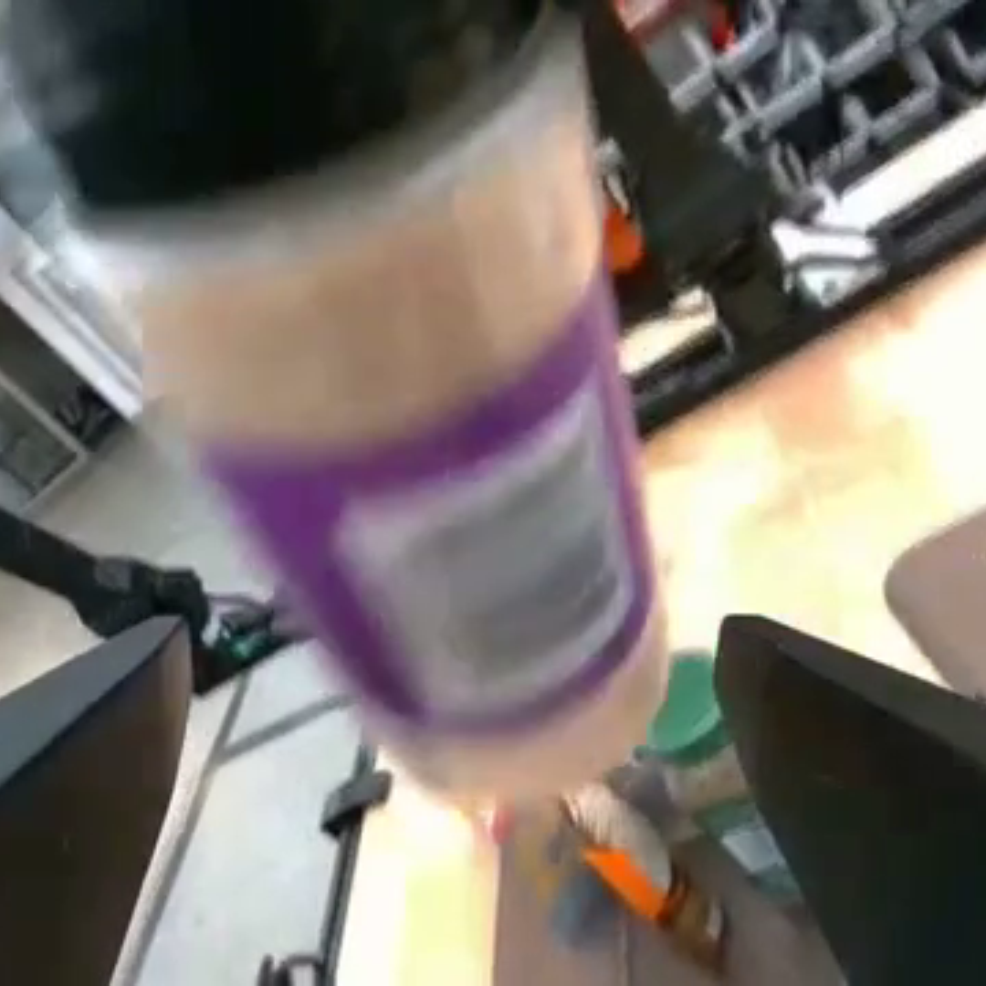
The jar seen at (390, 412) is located 0.048 m from the end effector's fingertips.
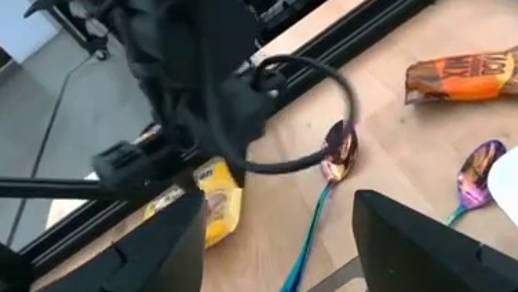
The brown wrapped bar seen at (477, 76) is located 0.358 m from the end effector's fingertips.
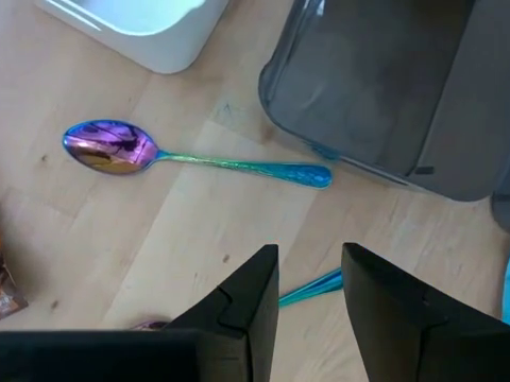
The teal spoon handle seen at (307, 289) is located 0.149 m from the end effector's fingertips.
